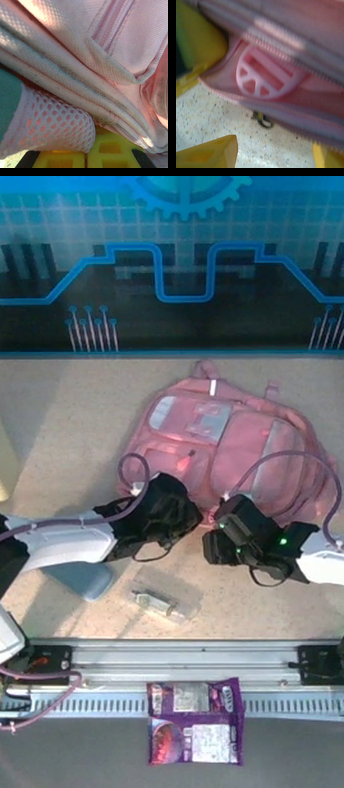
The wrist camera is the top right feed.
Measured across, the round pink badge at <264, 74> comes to 19 mm.
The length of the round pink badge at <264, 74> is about 28 mm.
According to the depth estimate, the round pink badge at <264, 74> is 65 mm from the camera.
